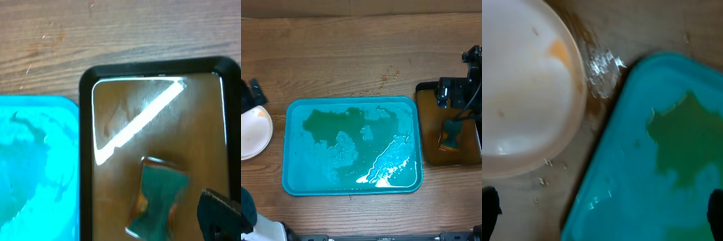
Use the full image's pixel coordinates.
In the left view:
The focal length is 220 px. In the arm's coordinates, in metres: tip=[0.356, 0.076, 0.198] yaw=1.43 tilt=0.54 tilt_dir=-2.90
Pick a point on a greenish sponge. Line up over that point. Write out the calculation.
Greenish sponge: pixel (161, 194)
Going straight down, the gripper lands at: (125, 156)
Offset right in the image: about 0.044 m
Offset up in the image: about -0.041 m
Image right, in the arm's axes = (cos(yaw), sin(yaw)) = (cos(1.43), sin(1.43)) = (0.140, 0.990)
Image up, in the arm's axes = (-sin(yaw), cos(yaw)) = (-0.990, 0.140)
Move = offset right * image right + offset up * image up = 0.044 * (0.140, 0.990) + (-0.041) * (-0.990, 0.140) = (0.047, 0.038) m
Goal = tip + move = (0.356, 0.076) + (0.047, 0.038) = (0.403, 0.114) m
Distance to move = sqrt(0.047^2 + 0.038^2) = 0.060 m
Lined up before moving (within 0.02 m)? 0.060 >= 0.02, so no
